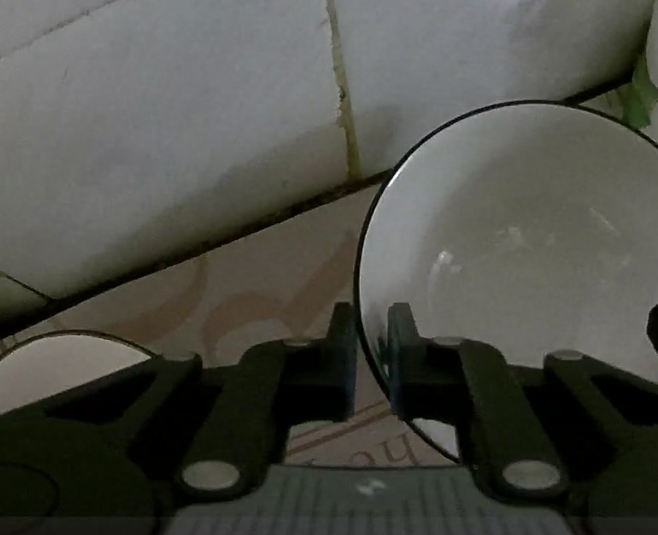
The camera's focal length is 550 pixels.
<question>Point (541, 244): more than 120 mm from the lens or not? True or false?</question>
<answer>True</answer>
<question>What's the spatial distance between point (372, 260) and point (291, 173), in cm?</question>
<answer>7.0</answer>
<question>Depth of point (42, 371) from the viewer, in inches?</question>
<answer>6.4</answer>
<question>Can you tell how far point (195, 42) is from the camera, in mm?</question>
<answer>131</answer>
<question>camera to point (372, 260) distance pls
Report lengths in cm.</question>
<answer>15.7</answer>
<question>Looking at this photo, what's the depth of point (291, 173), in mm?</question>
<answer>212</answer>
